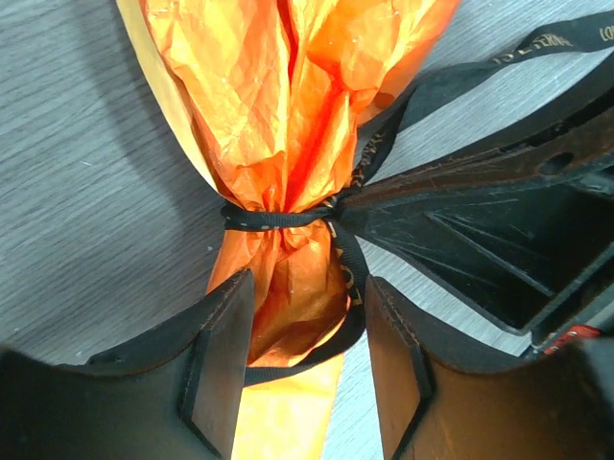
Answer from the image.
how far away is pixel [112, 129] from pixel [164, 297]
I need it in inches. 2.7 inches
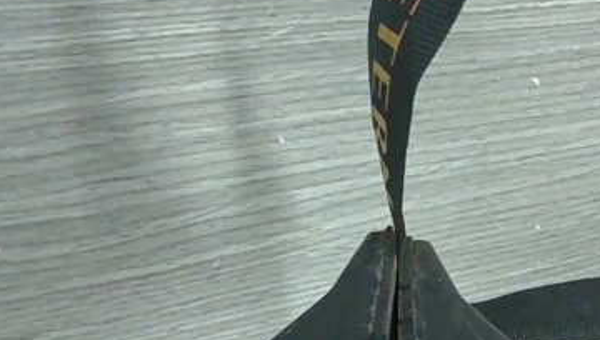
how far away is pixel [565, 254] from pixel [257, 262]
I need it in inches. 4.4 inches
